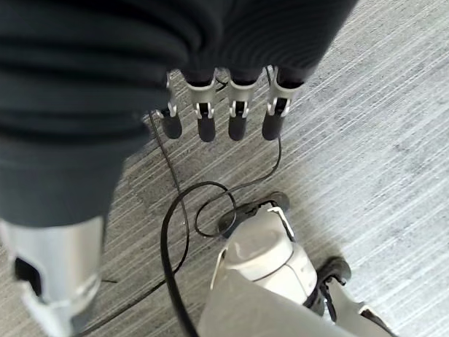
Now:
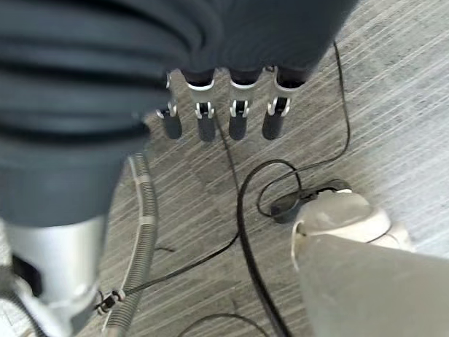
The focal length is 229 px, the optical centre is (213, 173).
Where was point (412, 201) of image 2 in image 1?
[340, 207]
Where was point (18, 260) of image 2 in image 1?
on the gripper
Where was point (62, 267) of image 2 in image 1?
on the gripper
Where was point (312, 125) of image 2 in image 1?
[251, 141]
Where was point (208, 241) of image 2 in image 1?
[155, 266]
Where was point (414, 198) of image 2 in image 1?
[341, 204]
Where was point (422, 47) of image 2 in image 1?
[339, 71]
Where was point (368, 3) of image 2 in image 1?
hidden
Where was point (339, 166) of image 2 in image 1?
[277, 179]
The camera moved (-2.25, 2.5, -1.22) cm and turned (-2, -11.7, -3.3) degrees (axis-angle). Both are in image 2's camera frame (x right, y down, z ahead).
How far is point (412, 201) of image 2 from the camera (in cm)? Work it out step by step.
In image 1: (340, 207)
Lens distortion: small
Corrected for the turn = (340, 207) rotated by (2, 11.7, 3.3) degrees = (407, 213)
Shift in y = 213 - 201 = 12 px
Pixels from centre = 213 - 173 = 40 px
Depth = (focal length * move down - pixels from centre * move ahead) / shift = (229 * 2.5 - 40 * (-1.22)) / 12 = (572.5 - (-48.8)) / 12 = 621.3 / 12 = 51.8 cm
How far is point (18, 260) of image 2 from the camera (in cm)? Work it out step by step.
In image 1: it moves with the camera, so can't triangulate
Depth ≈ 7.6 cm
